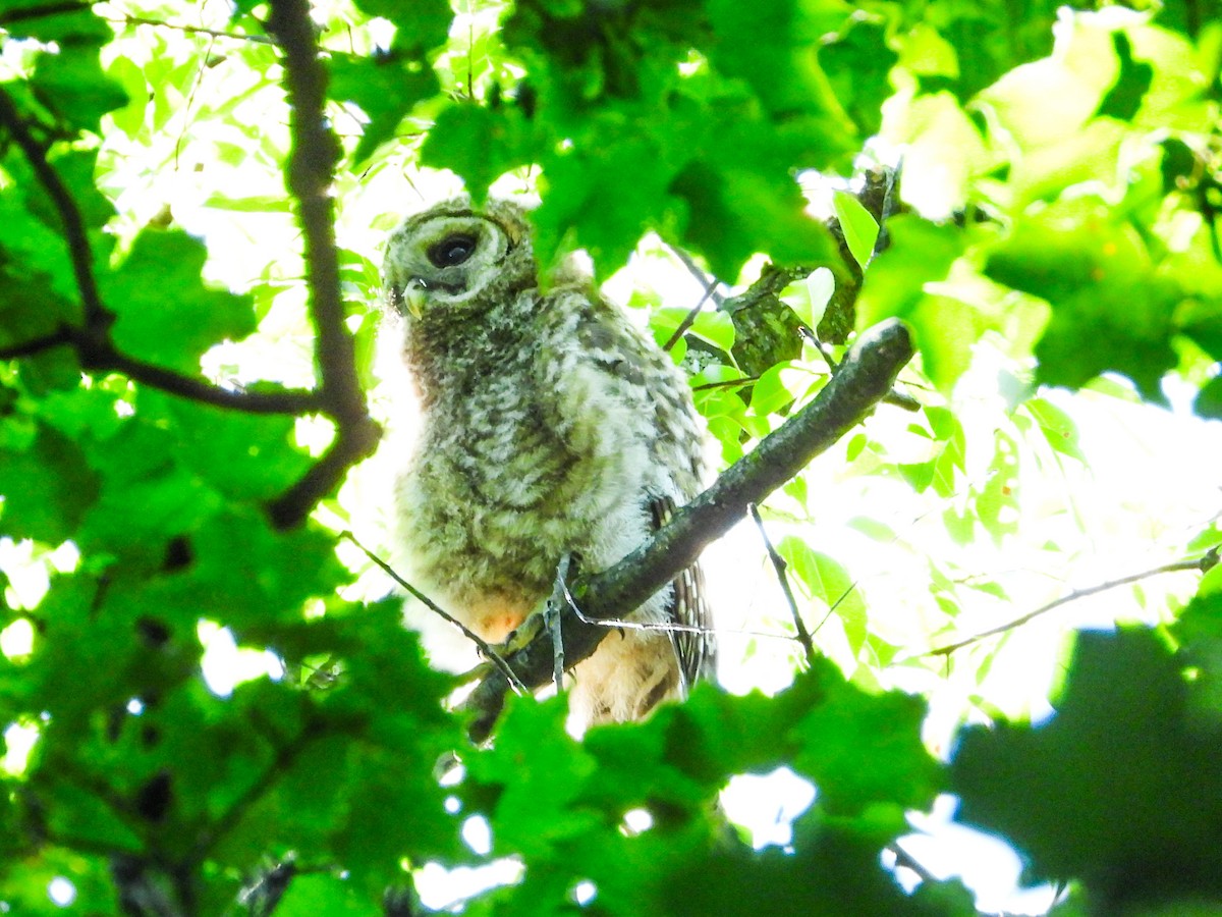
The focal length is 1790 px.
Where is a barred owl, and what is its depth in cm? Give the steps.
Position in the image: (538, 447)
Edges: (446, 202), (641, 715)
Size in the image = sqrt((641 - 446)^2 + (715 - 202)^2) = 549 px
True size ≈ 39.9 cm
Depth = focal length * true size / size in the image = 1790 * 39.9 / 549 = 130.1 cm
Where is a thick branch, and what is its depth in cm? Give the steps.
Position in the image: (709, 515)
Edges: (470, 727), (910, 338)
Size in the image = sqrt((910 - 470)^2 + (727 - 338)^2) = 587 px
True size ≈ 33.6 cm
Depth = focal length * true size / size in the image = 1790 * 33.6 / 587 = 102.5 cm
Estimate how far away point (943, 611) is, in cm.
115.8
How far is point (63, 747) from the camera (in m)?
0.635
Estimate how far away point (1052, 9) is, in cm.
67.1
